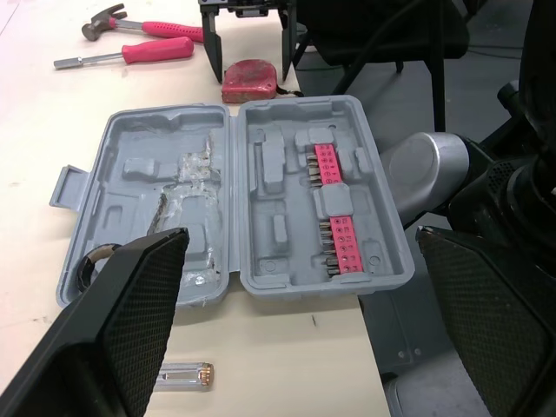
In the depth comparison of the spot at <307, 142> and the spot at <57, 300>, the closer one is the spot at <57, 300>.
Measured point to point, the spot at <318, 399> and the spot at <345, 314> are 5.7 centimeters apart.
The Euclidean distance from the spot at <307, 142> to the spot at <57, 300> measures 22.5 centimeters.
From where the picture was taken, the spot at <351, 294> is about 24.6 centimeters away.
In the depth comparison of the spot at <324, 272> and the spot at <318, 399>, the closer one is the spot at <318, 399>.
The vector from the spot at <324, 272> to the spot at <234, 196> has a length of 9.3 centimeters.
